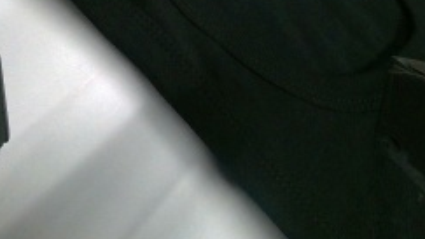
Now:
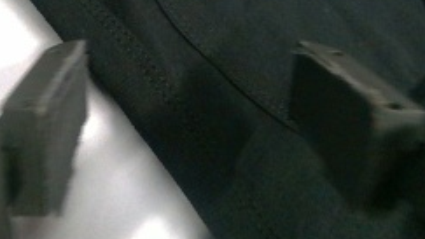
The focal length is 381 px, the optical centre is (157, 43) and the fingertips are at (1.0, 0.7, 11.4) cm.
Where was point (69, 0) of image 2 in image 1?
out of view
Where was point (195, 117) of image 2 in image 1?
[207, 83]
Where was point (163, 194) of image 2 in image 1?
[189, 144]
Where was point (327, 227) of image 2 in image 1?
[317, 163]
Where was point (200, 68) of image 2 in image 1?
[206, 44]
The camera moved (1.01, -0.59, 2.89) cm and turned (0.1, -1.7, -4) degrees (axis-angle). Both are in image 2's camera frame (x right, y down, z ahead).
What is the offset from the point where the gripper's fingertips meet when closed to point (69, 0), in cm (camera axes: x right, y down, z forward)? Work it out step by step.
In image 1: out of view, so can't triangulate
Depth by eye ≈ 11.7 cm
Right of the camera = (x - centre x) × depth / focal length = (69 - 157) × 11.7 / 381 = -2.7 cm
Down from the camera = (y - centre y) × depth / focal length = (0 - 43) × 11.7 / 381 = -1.3 cm
From the fingertips = (right, down, depth) - fingertips = (-2.7, -1.3, 11.7) - (1.0, 0.7, 11.4) = (-3.7, -2.0, 0.3) cm
Between the fingers? no
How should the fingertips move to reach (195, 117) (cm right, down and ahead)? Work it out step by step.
In image 1: (207, 83)
Lens distortion: small
With the camera's turn undone = (207, 83) rotated by (-0.1, 1.7, 4) degrees = (216, 88)
Disparity in y = 88 - 117 = -29 px
Pixels from centre = 88 - 43 = 45 px
Depth = (focal length × move down - pixels from centre × move ahead) / disparity = (381 × (-0.59) - 45 × 2.89) / (-29) = (-224.79 - 130.05) / (-29) = -354.84 / (-29) = 12.2 cm
Right of the camera = (x - centre x) × depth / focal length = (195 - 157) × 12.2 / 381 = 1.2 cm
Down from the camera = (y - centre y) × depth / focal length = (117 - 43) × 12.2 / 381 = 2.4 cm
From the fingertips = (right, down, depth) - fingertips = (1.2, 2.4, 12.2) - (1.0, 0.7, 11.4) = (0.2, 1.7, 0.8) cm
Between the fingers? no
